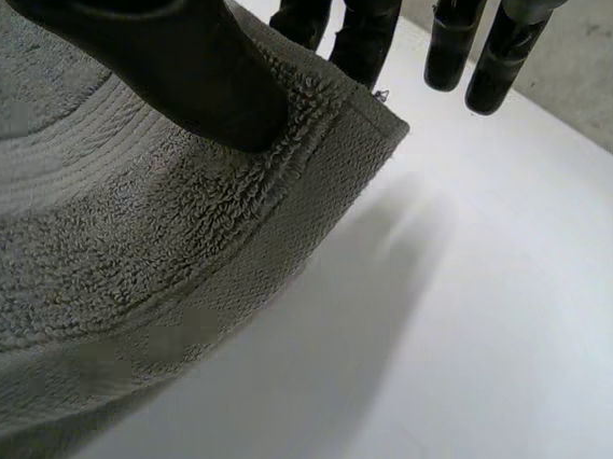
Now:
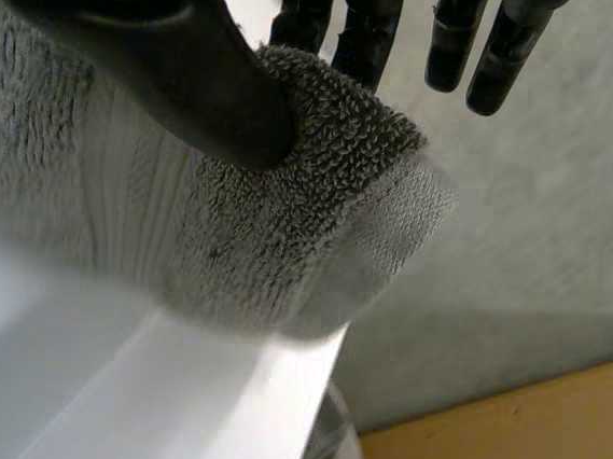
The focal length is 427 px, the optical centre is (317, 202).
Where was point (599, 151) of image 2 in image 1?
out of view
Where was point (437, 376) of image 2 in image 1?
out of view
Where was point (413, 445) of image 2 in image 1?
out of view
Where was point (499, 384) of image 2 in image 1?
out of view
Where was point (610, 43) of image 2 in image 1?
out of view
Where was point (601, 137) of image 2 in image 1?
out of view
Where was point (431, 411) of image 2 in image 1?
out of view
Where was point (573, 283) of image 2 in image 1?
out of view
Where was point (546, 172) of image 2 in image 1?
out of view
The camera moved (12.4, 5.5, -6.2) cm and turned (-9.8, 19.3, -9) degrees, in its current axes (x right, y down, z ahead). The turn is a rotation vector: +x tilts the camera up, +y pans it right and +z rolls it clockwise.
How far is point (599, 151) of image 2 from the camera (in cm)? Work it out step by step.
Same point in image 1: out of view, so can't triangulate
Estimated depth ≈ 63.6 cm
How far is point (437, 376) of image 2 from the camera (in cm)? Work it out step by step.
Same point in image 1: out of view, so can't triangulate
Estimated depth ≈ 98.4 cm
